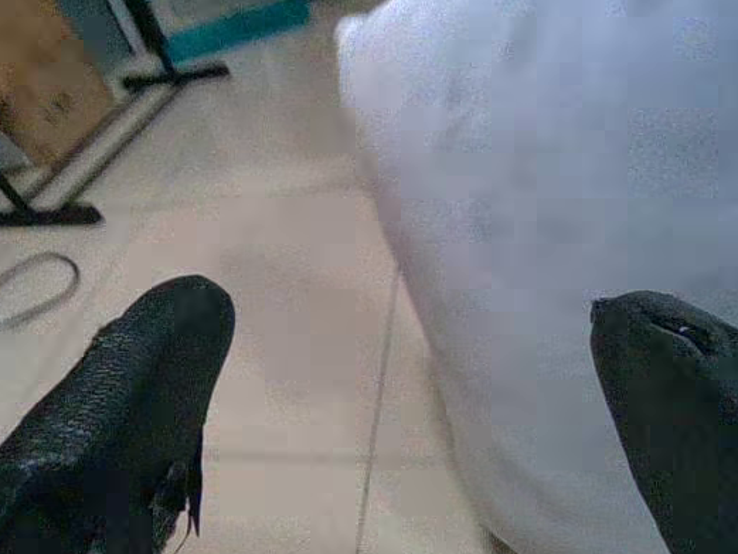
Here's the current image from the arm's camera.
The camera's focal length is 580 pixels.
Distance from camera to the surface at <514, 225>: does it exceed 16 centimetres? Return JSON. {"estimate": true}
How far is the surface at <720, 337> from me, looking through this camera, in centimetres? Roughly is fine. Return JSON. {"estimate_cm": 8}
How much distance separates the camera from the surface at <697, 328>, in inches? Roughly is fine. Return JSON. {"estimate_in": 3}
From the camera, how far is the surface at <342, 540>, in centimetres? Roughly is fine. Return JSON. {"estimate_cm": 62}
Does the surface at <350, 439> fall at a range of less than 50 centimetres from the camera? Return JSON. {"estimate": false}
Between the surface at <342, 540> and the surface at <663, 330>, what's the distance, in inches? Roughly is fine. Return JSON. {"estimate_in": 24}
